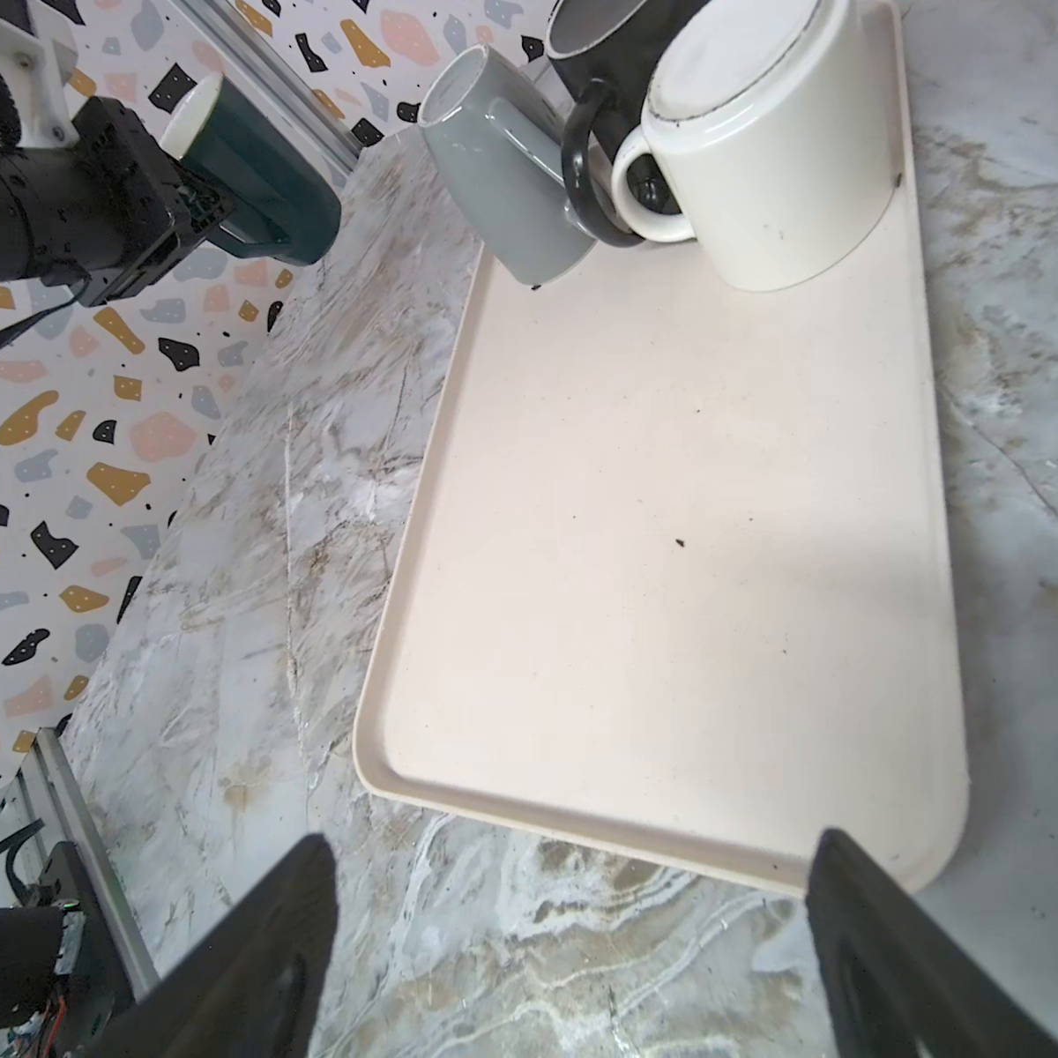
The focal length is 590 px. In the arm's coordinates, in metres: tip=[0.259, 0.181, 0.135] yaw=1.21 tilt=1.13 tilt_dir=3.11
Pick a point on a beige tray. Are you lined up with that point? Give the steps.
Beige tray: pixel (665, 677)
Spot straight below the gripper: (802, 895)
Offset right in the image ≈ -0.039 m
Offset up in the image ≈ 0.069 m
Image right, in the arm's axes = (cos(yaw), sin(yaw)) = (cos(1.21), sin(1.21)) = (0.353, 0.936)
Image up, in the arm's axes = (-sin(yaw), cos(yaw)) = (-0.936, 0.353)
Move = offset right × image right + offset up × image up = -0.039 × (0.353, 0.936) + 0.069 × (-0.936, 0.353) = (-0.078, -0.012) m
Goal = tip + move = (0.259, 0.181) + (-0.078, -0.012) = (0.181, 0.169) m
Distance to move = √((-0.078)² + (-0.012)²) = 0.079 m
Lined up (within 0.02 m)? 0.079 ≥ 0.02, so no
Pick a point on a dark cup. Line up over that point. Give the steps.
Dark cup: pixel (606, 41)
Spot straight below the gripper: (802, 895)
Offset right in the image ≈ 0.007 m (measured parallel to the ground, though from here the point appears left of the landing spot)
Offset up in the image ≈ 0.291 m
Image right, in the arm's axes = (cos(yaw), sin(yaw)) = (cos(1.21), sin(1.21)) = (0.353, 0.936)
Image up, in the arm's axes = (-sin(yaw), cos(yaw)) = (-0.936, 0.353)
Move = offset right × image right + offset up × image up = 0.007 × (0.353, 0.936) + 0.291 × (-0.936, 0.353) = (-0.270, 0.109) m
Goal = tip + move = (0.259, 0.181) + (-0.270, 0.109) = (-0.011, 0.290) m
Distance to move = √((-0.270)² + 0.109²) = 0.291 m
Lined up already (within 0.02 m)? 0.291 ≥ 0.02, so no
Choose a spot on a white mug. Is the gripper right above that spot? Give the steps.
White mug: pixel (771, 130)
Spot straight below the gripper: (802, 895)
Offset right in the image ≈ 0.055 m (measured parallel to the ground, though from here the point appears left of the landing spot)
Offset up in the image ≈ 0.213 m
Image right, in the arm's axes = (cos(yaw), sin(yaw)) = (cos(1.21), sin(1.21)) = (0.353, 0.936)
Image up, in the arm's axes = (-sin(yaw), cos(yaw)) = (-0.936, 0.353)
Move = offset right × image right + offset up × image up = 0.055 × (0.353, 0.936) + 0.213 × (-0.936, 0.353) = (-0.180, 0.127) m
Goal = tip + move = (0.259, 0.181) + (-0.180, 0.127) = (0.079, 0.308) m
Distance to move = √((-0.180)² + 0.127²) = 0.220 m
Lined up (within 0.02 m)? 0.220 ≥ 0.02, so no
